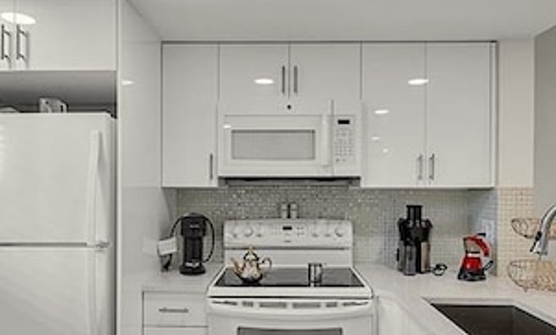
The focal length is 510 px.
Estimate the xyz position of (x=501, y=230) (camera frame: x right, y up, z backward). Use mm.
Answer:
(1189, -341, -2776)

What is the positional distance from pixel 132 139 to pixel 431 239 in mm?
1814

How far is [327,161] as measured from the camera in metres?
2.70

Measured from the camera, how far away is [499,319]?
87.0 inches

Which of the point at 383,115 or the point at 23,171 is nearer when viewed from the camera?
the point at 23,171

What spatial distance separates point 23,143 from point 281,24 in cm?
129

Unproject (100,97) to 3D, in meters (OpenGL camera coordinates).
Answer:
(-0.96, 0.37, -2.76)

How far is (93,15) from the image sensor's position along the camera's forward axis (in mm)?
2106

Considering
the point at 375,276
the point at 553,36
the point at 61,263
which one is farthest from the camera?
the point at 553,36

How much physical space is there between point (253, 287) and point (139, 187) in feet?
2.33

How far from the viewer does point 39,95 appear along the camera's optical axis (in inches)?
105

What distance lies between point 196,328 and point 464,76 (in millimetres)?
1895

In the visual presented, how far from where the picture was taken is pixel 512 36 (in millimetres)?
2722

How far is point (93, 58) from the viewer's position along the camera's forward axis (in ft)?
6.88

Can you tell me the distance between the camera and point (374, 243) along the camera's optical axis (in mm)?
3067

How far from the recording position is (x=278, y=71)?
9.11 feet

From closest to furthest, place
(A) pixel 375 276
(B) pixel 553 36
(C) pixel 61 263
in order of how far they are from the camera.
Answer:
(C) pixel 61 263, (A) pixel 375 276, (B) pixel 553 36

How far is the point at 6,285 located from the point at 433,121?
2.20 m

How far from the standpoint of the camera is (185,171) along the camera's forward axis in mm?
2763

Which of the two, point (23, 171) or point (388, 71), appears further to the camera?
point (388, 71)

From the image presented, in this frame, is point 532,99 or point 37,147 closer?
point 37,147

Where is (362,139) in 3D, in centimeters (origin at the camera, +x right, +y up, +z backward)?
(45, 14, -277)

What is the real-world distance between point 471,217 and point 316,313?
130 centimetres
